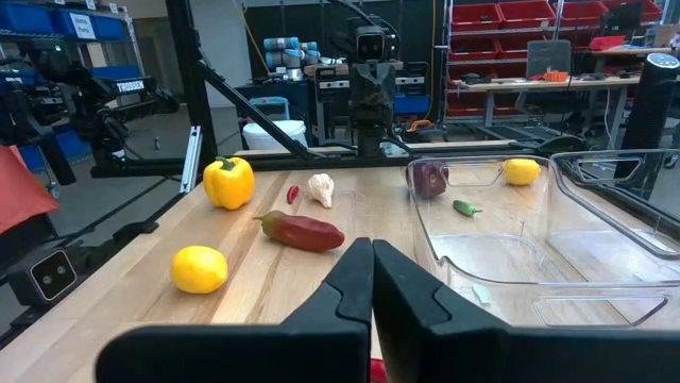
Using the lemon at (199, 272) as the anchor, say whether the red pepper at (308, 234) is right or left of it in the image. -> Right
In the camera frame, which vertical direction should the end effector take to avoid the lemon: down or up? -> Up
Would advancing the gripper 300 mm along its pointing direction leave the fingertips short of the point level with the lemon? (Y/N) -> N
